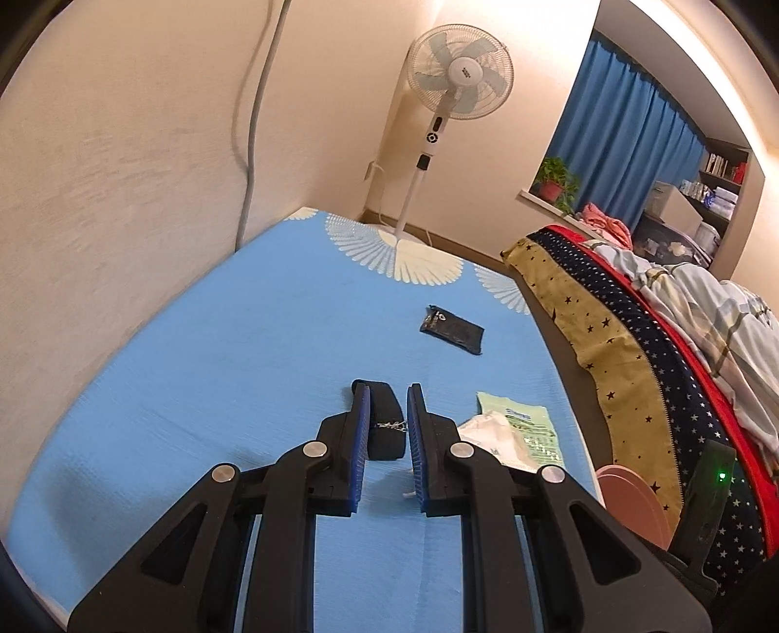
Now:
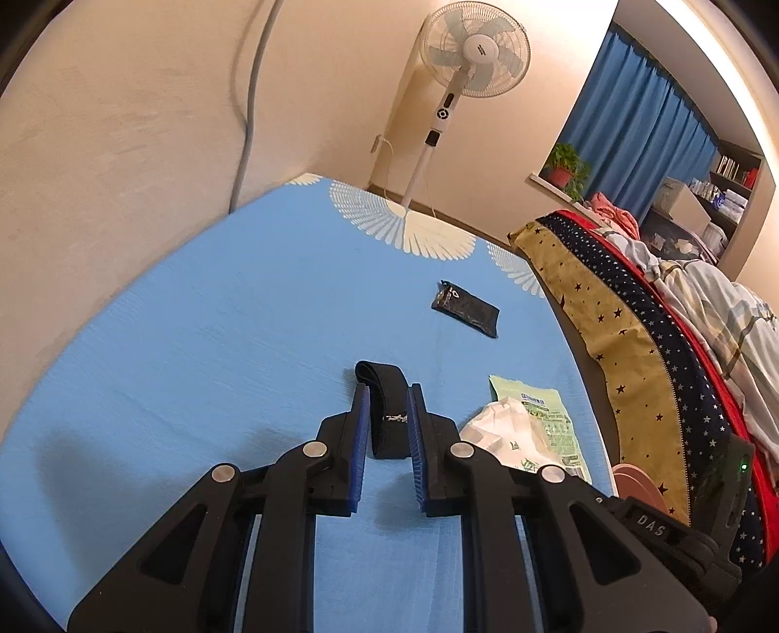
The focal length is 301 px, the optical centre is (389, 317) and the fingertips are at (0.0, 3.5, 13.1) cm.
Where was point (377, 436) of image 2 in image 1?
[370, 442]
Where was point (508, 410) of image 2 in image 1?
[490, 421]
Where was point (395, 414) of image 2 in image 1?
[385, 422]
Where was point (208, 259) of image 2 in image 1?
[218, 295]
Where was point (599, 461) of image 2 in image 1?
[582, 468]
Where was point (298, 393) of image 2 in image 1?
[301, 408]
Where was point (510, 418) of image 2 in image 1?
[493, 428]
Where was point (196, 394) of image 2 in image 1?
[211, 410]
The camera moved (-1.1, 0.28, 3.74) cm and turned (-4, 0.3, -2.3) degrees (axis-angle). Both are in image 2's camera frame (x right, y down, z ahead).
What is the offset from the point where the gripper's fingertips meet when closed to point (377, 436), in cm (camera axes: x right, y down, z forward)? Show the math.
Match in image 1: (370, 442)
Lens distortion: too large to triangulate
Depth ≈ 17.5 cm
Right of the camera ≈ -0.7 cm
Down from the camera ≈ 7.3 cm
Offset = (right, down, depth) − fingertips = (-0.7, 7.3, 17.5) − (0.0, 3.5, 13.1) = (-0.7, 3.8, 4.4) cm
Between the fingers? no
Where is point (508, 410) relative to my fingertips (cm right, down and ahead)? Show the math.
Match in image 1: (490, 421)
Lens distortion: too large to triangulate
Depth ≈ 22.1 cm
Right of the camera ≈ 9.5 cm
Down from the camera ≈ 7.5 cm
Offset = (right, down, depth) − fingertips = (9.5, 7.5, 22.1) − (0.0, 3.5, 13.1) = (9.5, 4.0, 9.0) cm
Between the fingers? no
